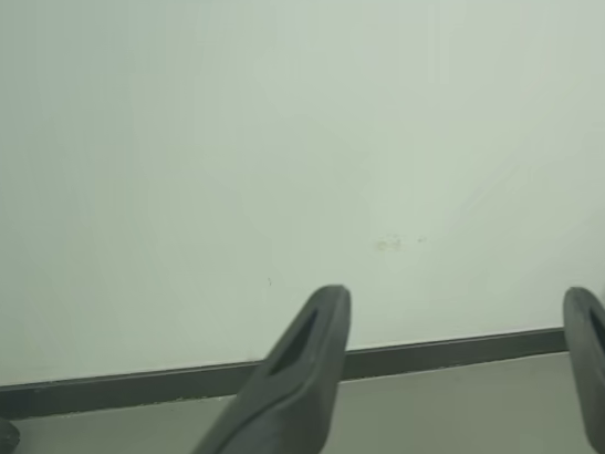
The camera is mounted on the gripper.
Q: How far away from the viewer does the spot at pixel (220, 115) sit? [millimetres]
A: Roughly 511 millimetres.
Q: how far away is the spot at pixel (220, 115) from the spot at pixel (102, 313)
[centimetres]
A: Roughly 24.8 centimetres.
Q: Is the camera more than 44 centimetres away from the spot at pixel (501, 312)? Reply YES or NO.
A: YES.
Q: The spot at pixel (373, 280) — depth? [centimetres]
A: Roughly 61.5 centimetres.
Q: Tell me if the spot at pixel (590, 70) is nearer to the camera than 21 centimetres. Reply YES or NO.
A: NO.
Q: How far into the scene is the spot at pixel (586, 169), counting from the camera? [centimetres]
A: Roughly 55.6 centimetres.
